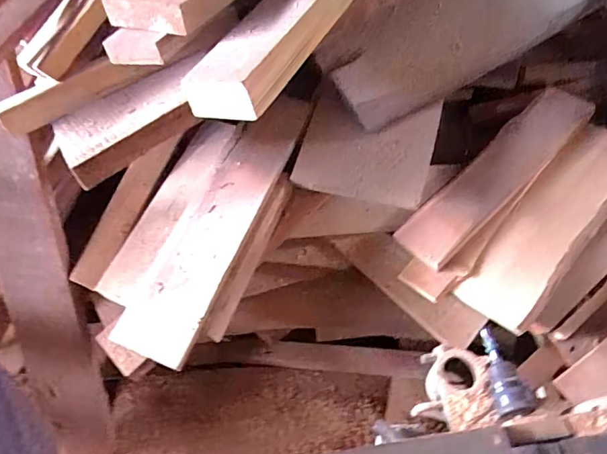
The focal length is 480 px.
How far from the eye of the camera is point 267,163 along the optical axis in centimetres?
101.2

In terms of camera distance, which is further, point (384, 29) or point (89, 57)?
point (384, 29)

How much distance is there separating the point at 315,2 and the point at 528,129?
24.96 inches

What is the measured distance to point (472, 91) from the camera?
1.301 metres

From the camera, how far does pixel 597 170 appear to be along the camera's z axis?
110.2 cm

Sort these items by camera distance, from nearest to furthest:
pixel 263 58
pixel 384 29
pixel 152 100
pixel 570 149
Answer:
pixel 263 58, pixel 152 100, pixel 384 29, pixel 570 149

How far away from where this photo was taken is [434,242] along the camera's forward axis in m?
1.044

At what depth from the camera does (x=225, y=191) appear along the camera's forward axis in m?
0.981

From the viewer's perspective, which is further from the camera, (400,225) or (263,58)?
(400,225)

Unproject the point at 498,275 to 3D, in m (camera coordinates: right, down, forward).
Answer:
(0.419, 0.103, 1.030)

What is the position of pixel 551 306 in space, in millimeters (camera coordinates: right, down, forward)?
(521, 167, 1006)

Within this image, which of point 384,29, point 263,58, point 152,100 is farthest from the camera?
point 384,29

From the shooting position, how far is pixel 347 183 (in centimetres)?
102.9

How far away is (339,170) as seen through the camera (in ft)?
3.398

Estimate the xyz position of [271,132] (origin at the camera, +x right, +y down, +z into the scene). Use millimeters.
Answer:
(-69, -206, 1041)

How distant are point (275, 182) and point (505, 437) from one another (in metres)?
0.640

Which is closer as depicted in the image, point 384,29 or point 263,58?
point 263,58

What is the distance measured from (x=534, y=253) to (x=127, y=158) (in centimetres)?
84.9

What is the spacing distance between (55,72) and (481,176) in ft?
3.075

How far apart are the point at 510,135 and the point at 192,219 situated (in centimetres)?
77.8

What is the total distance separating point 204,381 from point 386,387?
46.6cm

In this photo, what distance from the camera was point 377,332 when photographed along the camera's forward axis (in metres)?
1.186

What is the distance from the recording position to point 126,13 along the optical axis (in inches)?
31.86
